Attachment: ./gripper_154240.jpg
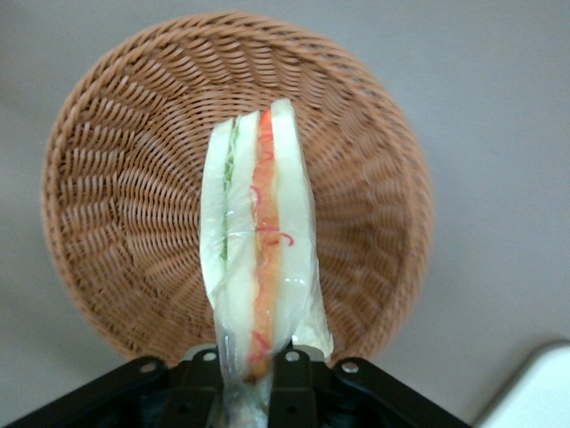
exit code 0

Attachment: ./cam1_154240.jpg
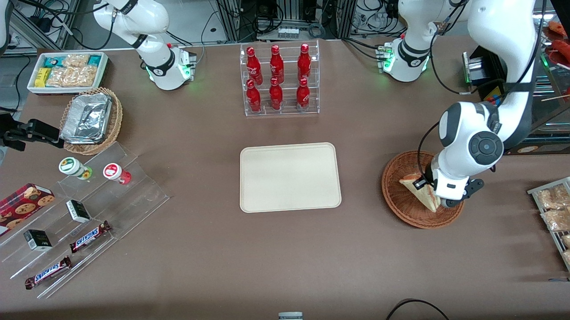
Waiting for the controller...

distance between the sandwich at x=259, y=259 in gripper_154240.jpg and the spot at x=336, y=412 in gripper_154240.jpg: 60 millimeters
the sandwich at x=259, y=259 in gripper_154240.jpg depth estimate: 138 millimeters
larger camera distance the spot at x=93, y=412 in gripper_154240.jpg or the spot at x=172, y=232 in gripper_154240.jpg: the spot at x=172, y=232 in gripper_154240.jpg
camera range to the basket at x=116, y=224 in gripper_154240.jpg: 308 millimeters
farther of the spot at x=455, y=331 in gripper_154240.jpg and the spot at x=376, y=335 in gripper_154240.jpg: the spot at x=455, y=331 in gripper_154240.jpg
